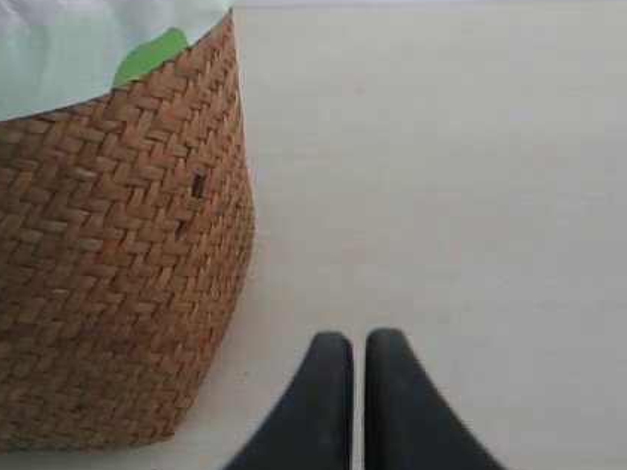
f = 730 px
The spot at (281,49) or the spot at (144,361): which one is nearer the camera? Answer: The spot at (144,361) is closer.
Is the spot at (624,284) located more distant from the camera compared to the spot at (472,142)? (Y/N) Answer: N
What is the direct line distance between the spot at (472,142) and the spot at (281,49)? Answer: Around 20.4 cm, point to point.
